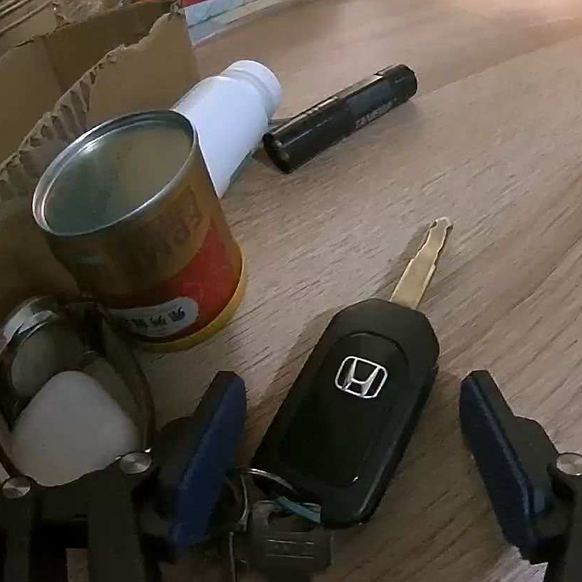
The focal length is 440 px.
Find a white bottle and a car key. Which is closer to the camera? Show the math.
White bottle: pixel (230, 108), depth ≈ 16.7 cm
Car key: pixel (336, 437), depth ≈ 10.4 cm
Compare the depths: 10.4 < 16.7
Answer: car key
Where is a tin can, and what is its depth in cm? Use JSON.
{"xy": [129, 207], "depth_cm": 10.0}
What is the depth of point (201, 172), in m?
0.11
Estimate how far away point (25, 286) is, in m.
0.11
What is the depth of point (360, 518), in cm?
9.4
